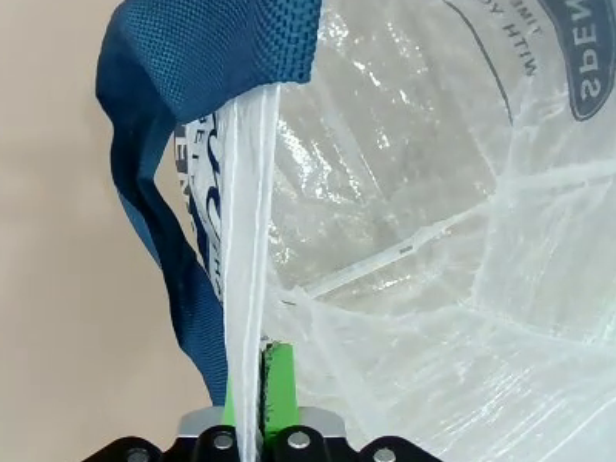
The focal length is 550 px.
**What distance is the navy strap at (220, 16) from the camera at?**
3.9 inches

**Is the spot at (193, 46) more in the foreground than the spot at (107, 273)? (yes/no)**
Yes

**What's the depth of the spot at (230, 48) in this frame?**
4.0 inches

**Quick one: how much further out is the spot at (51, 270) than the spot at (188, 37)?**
10.3 inches

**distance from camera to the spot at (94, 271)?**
14.9 inches

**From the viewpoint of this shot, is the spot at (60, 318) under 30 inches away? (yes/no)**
Yes

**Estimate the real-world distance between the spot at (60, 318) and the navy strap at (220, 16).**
13.3 inches

